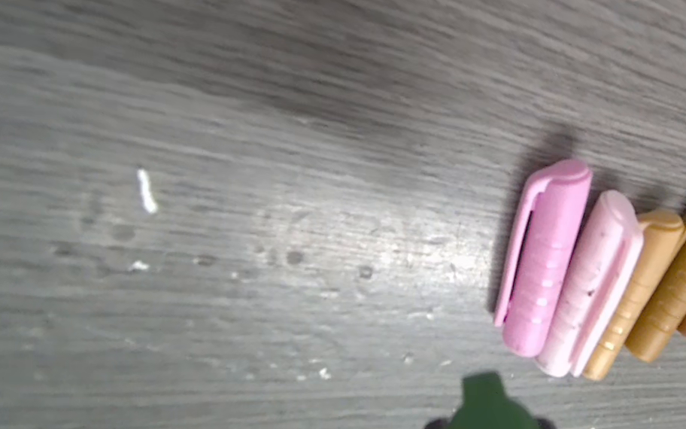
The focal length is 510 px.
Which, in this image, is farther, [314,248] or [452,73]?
[314,248]

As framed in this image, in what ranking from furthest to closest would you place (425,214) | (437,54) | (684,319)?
(684,319)
(425,214)
(437,54)

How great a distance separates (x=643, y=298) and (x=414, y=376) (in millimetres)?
75

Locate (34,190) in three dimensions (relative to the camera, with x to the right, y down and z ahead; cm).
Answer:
(-5.7, -0.5, 11.9)

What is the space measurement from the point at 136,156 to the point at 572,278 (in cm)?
11.2

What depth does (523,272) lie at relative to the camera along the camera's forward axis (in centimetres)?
13.5

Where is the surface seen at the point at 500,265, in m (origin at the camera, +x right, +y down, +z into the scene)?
(0.047, 0.014, 0.143)

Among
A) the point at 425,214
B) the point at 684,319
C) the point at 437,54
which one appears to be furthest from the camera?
the point at 684,319

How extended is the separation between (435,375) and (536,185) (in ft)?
0.229

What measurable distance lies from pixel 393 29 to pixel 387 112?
0.058 ft

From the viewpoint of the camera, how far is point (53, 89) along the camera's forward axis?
10.9cm

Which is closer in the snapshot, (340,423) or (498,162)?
(498,162)

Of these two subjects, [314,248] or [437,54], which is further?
[314,248]

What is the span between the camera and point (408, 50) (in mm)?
109

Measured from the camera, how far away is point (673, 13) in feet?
0.356

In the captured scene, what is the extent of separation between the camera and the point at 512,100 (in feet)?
0.384

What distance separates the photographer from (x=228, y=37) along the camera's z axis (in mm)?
106

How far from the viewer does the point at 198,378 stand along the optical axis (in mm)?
149

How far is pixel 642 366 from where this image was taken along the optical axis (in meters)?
0.177

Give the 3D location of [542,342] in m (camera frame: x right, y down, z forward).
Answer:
(0.060, 0.036, 0.145)

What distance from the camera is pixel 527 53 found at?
11.1 centimetres

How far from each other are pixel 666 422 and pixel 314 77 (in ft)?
0.666

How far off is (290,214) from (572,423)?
0.456ft
